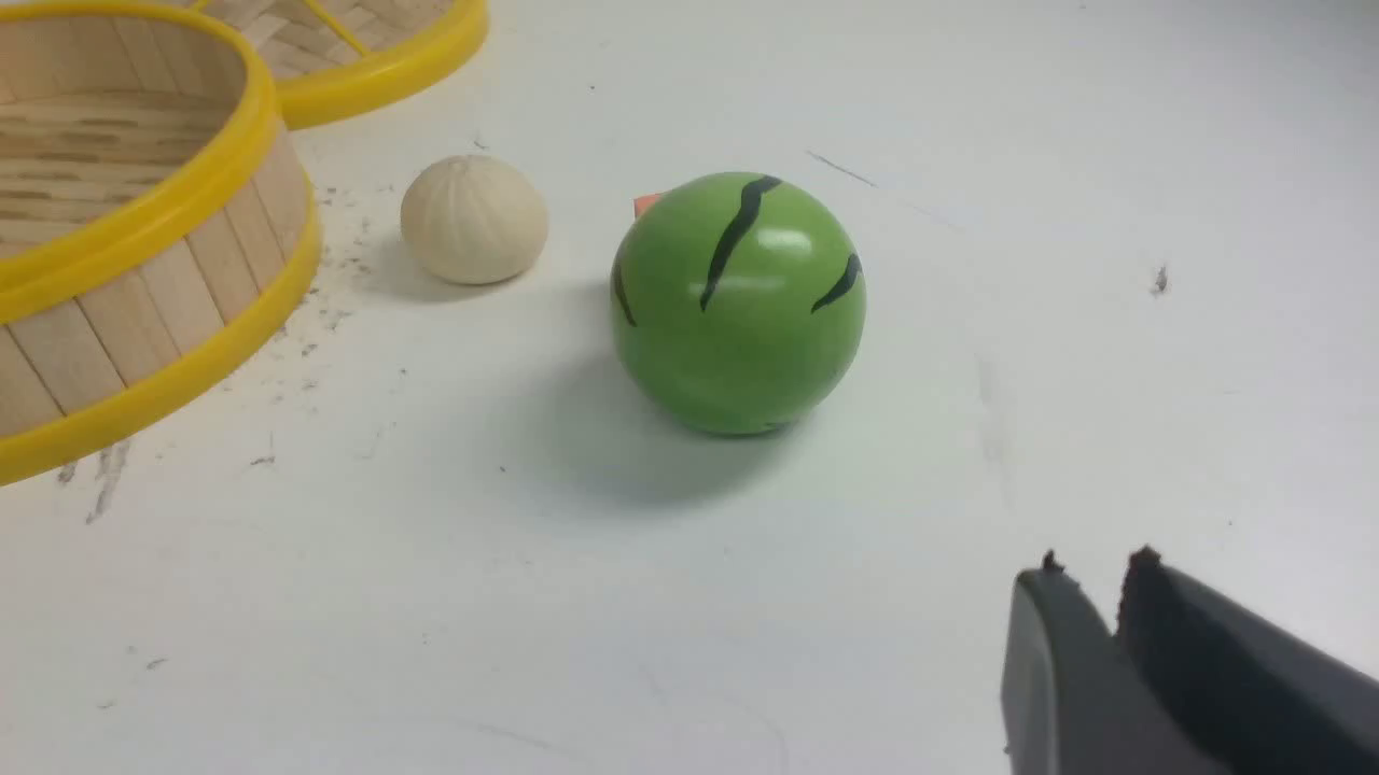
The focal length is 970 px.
- Edge to edge, how wide is the green ball at (739,286)?
(a) 7.2cm (b) 1.3cm (c) 4.1cm (d) 2.3cm
- a
- In this picture, how far from the camera is the green ball at (739,286)?
(a) 11.7cm (b) 25.6cm (c) 2.5cm (d) 5.4cm
- b
